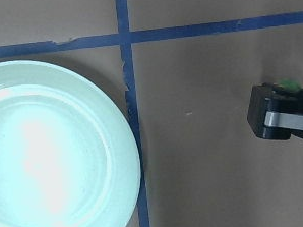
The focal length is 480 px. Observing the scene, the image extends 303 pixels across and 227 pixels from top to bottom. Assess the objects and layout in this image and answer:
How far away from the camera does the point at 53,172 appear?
17.06 inches

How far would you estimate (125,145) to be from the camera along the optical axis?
1.375 feet

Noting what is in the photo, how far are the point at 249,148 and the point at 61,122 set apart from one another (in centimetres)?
17.3

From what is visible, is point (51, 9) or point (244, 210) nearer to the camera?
point (51, 9)

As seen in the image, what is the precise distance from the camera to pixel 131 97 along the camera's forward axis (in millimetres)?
428

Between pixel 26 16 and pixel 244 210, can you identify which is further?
pixel 244 210

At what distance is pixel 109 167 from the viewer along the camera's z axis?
0.430 metres

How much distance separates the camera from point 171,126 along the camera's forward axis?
0.435 meters

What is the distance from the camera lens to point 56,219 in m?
0.441

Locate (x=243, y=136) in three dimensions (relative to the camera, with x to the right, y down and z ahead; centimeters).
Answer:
(8.4, 2.2, 43.9)

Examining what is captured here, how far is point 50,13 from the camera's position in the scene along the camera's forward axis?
413 mm

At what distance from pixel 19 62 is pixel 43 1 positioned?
0.059 metres

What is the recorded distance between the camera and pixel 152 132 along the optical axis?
1.428 feet

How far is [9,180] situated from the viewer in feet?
1.421

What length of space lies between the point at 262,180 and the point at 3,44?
0.874ft

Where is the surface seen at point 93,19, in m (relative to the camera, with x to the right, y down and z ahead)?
(-0.051, -0.081, 0.415)

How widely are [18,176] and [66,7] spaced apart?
15.8 centimetres

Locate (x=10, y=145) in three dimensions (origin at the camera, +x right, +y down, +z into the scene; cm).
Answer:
(-12.8, 3.0, 42.7)

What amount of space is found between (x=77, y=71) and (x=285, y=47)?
0.184 metres

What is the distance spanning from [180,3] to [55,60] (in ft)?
0.392
